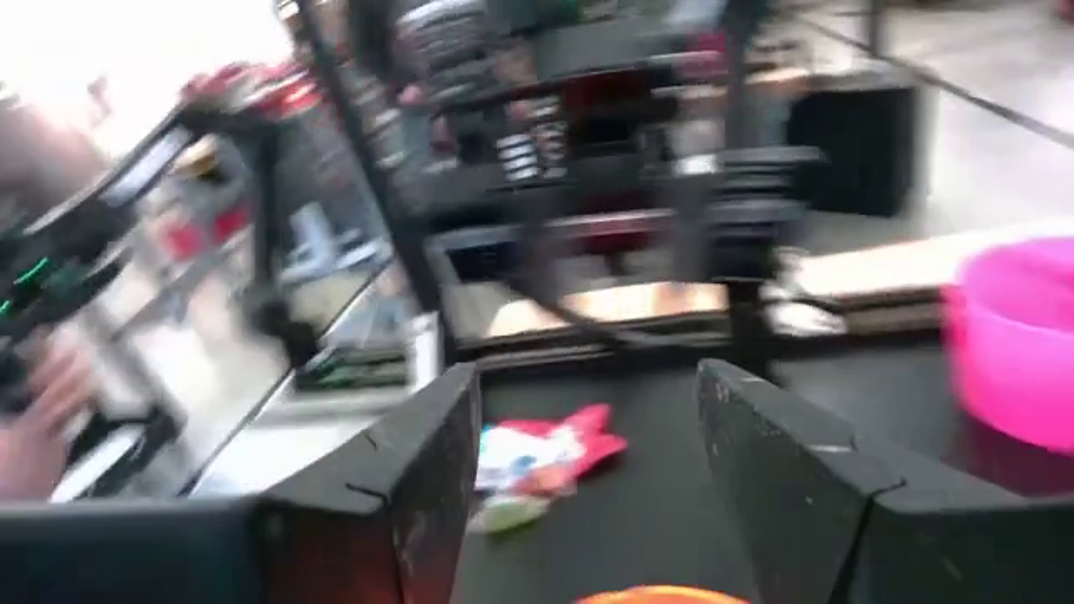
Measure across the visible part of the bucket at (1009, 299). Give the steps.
Physical size ≈ 15.6 cm
Edges: (1009, 245), (1009, 435)
Size in pixels = 435 − 245 = 190 px
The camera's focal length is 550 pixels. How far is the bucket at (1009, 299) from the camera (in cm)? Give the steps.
Depth = focal length × physical size / size in pixels = 550 × 15.6 / 190 = 45.2 cm
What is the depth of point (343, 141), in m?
0.56
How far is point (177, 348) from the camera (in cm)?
273.5
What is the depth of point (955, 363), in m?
0.51
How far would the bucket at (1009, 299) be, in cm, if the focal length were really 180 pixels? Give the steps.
Depth = focal length × physical size / size in pixels = 180 × 15.6 / 190 = 14.8 cm
